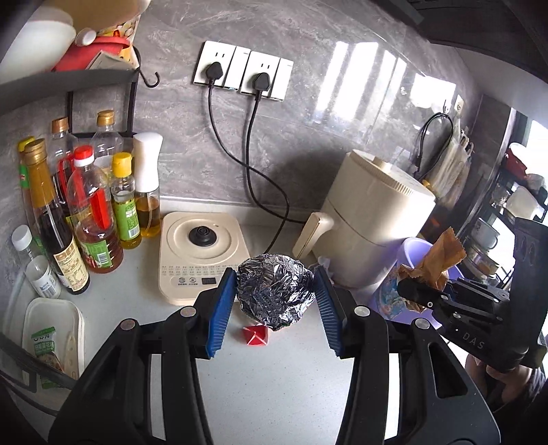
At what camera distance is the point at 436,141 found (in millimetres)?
541

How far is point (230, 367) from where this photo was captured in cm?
24.1

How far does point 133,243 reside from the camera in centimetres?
34.3

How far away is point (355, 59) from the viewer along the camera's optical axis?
0.34 metres

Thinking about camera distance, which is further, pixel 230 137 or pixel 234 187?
pixel 234 187

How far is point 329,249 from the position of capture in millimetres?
430

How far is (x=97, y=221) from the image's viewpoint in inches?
9.35

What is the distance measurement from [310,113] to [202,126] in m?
0.23

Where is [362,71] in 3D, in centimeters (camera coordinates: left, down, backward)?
(-20.4, -34.0, -36.3)

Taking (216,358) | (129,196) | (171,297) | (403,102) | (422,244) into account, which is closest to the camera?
(216,358)

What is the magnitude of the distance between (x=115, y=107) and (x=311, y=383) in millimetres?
583

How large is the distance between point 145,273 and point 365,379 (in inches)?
14.94

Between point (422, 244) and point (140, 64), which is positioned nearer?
point (140, 64)

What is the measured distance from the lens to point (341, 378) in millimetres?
255

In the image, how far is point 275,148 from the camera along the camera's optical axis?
43.9 cm

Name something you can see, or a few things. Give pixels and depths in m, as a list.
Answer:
- foil ball [274,294]: 0.110 m
- red scrap [255,335]: 0.283 m
- table [274,394]: 0.220 m

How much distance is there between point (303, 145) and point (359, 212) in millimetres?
199

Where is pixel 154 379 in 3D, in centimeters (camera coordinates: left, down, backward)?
(15.8, 21.2, -18.6)
